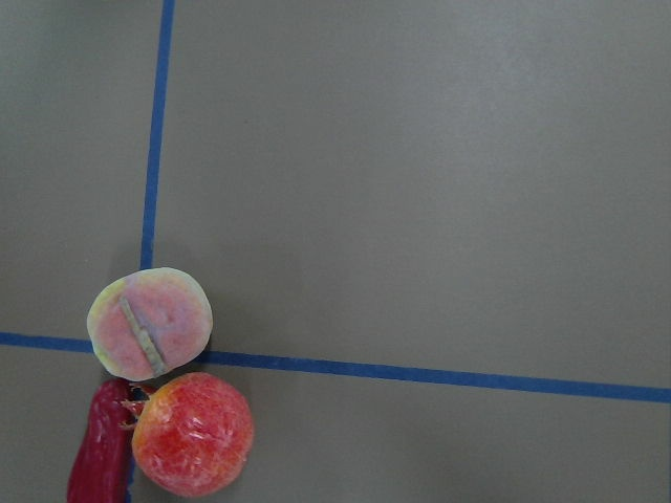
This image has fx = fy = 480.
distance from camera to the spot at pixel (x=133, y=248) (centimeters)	38.8
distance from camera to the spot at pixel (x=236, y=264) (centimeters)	37.8
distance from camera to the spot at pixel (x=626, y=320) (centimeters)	34.5
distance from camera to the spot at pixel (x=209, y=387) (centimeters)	32.6
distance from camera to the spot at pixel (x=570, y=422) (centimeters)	34.3
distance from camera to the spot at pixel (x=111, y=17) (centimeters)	40.8
